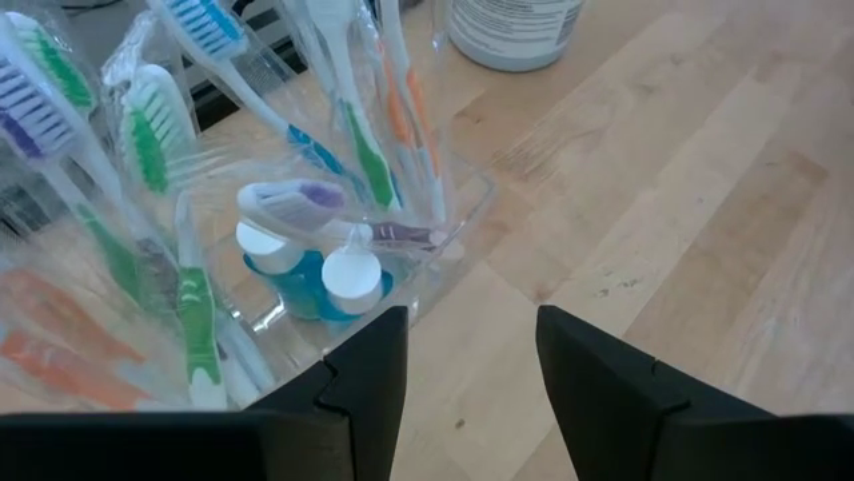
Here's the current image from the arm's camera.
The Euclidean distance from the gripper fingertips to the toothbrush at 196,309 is 10 cm.
